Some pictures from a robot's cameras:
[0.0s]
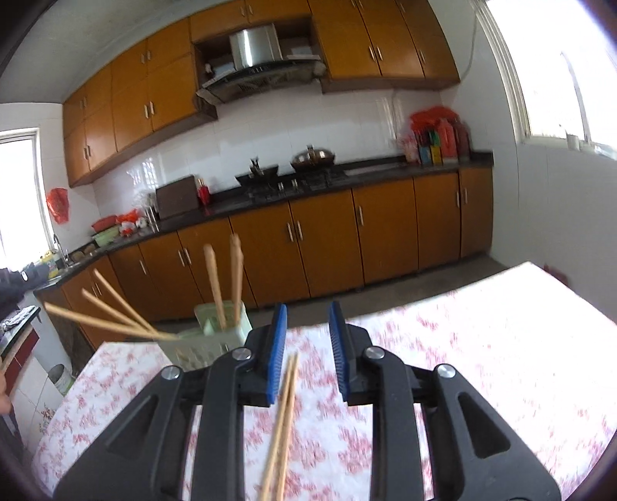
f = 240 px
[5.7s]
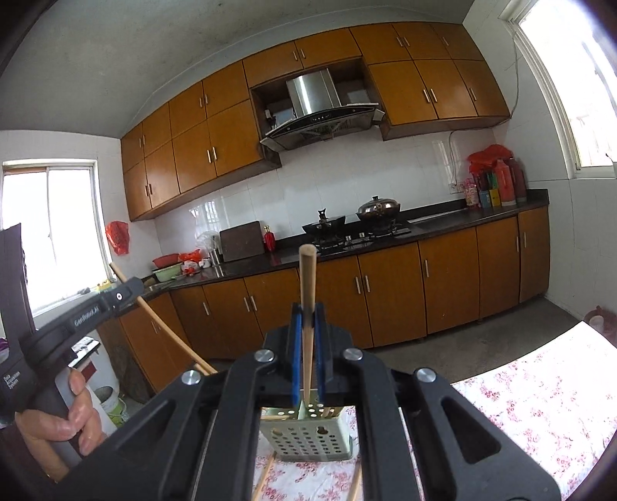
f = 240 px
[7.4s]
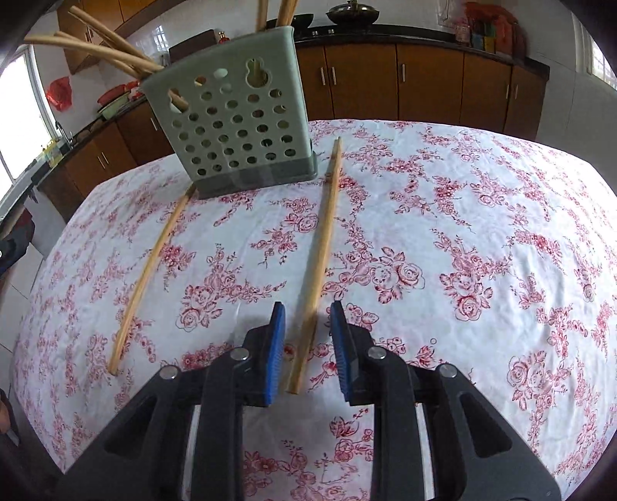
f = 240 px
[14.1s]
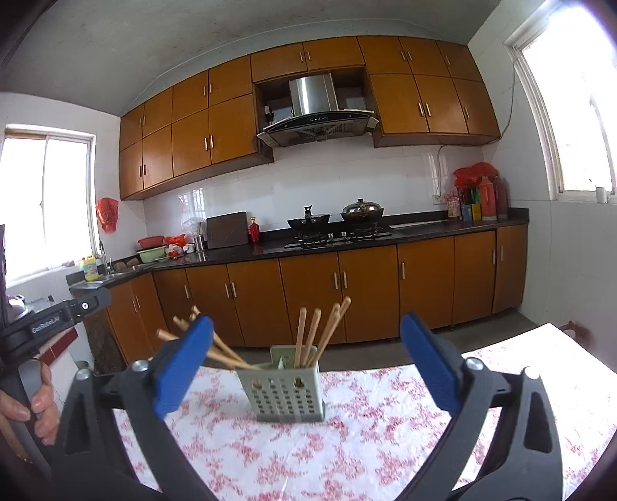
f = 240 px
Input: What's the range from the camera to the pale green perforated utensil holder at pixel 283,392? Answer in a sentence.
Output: Along the camera's viewing axis, the pale green perforated utensil holder at pixel 283,392 is 33 cm out.
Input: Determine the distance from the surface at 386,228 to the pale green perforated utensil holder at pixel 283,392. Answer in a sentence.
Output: The estimated distance from the pale green perforated utensil holder at pixel 283,392 to the surface at 386,228 is 162 cm.
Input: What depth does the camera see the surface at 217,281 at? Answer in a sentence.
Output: The depth of the surface at 217,281 is 157 cm.
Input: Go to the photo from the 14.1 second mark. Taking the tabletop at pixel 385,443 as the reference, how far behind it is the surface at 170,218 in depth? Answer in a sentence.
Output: Subtracting the depth of the tabletop at pixel 385,443 from that of the surface at 170,218 gives 192 cm.
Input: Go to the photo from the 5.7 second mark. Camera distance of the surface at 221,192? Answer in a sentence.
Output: The distance between the lens and the surface at 221,192 is 206 cm.
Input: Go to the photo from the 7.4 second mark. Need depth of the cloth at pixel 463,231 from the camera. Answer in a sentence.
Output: The cloth at pixel 463,231 sits 15 cm from the camera.
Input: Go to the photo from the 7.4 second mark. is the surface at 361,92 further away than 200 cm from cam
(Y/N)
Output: N.
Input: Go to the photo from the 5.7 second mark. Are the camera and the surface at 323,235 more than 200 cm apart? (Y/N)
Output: N.
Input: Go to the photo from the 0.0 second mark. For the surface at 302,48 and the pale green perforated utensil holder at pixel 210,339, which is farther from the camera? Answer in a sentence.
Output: Comparing the surface at 302,48 with the pale green perforated utensil holder at pixel 210,339, the object at greater depth is the surface at 302,48.
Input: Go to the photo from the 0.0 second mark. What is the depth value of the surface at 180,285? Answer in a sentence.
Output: The surface at 180,285 lies at roughly 149 cm from the camera.
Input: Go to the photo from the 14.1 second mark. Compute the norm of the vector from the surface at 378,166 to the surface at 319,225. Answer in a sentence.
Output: The distance separating the surface at 378,166 and the surface at 319,225 is roughly 77 cm.
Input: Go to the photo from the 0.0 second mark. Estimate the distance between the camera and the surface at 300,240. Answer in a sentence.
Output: The surface at 300,240 sits 142 cm from the camera.
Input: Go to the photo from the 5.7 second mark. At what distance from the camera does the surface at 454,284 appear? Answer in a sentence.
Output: As far as I can tell, the surface at 454,284 is 127 cm from the camera.
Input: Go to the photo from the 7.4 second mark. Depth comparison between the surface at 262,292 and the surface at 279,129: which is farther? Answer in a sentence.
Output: Comparing how far the surface at 262,292 and the surface at 279,129 are from the camera, the farther is the surface at 279,129.
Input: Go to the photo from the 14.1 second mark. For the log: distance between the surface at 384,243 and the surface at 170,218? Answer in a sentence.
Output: distance from the surface at 384,243 to the surface at 170,218 is roughly 208 cm
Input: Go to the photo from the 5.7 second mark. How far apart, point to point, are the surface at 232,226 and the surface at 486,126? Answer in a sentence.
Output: The surface at 232,226 and the surface at 486,126 are 249 cm apart.
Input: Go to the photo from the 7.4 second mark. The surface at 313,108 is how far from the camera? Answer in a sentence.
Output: The distance between the lens and the surface at 313,108 is 114 cm.
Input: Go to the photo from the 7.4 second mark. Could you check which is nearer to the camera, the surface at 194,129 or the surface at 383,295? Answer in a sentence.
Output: Of the surface at 194,129 and the surface at 383,295, nearest the camera position is the surface at 383,295.
